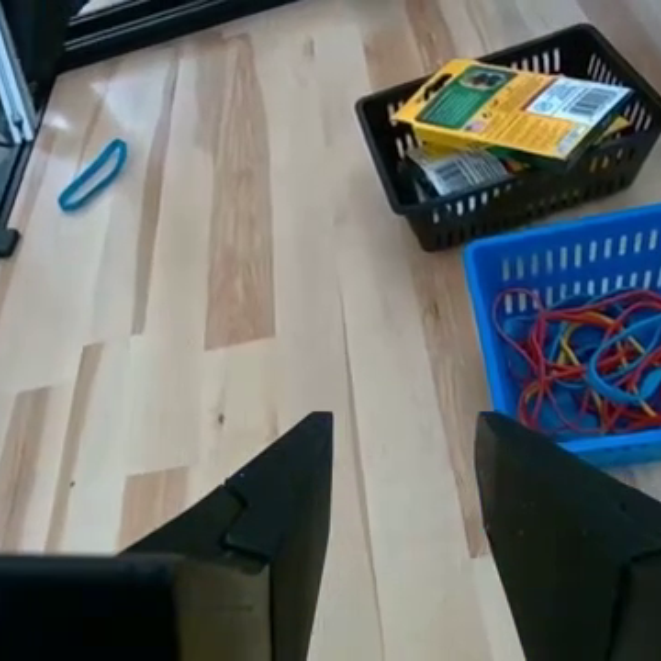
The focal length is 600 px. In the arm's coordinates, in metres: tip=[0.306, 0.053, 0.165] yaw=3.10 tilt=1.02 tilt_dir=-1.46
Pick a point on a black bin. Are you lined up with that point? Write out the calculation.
Black bin: at (450, 219)
Going straight down, the gripper lands at: (475, 625)
Gap right in the picture ≈ 0.015 m (measured in the arm's xy plane; from this camera angle, the point appears left of the landing spot)
Gap up in the picture ≈ 0.203 m
Picture right, in the arm's axes = (cos(yaw), sin(yaw)) = (cos(3.10), sin(3.10)) = (-0.999, 0.042)
Picture up, in the arm's axes = (-sin(yaw), cos(yaw)) = (-0.042, -0.999)
Move = gap right × picture right + gap up × picture up = 0.015 × (-0.999, 0.042) + 0.203 × (-0.042, -0.999) = (-0.024, -0.202) m
New position = tip + move = (0.306, 0.053) + (-0.024, -0.202) = (0.282, -0.149) m
Length of the move = √((-0.024)² + (-0.202)²) = 0.203 m
Lined up (within 0.02 m)? 0.203 ≥ 0.02, so no
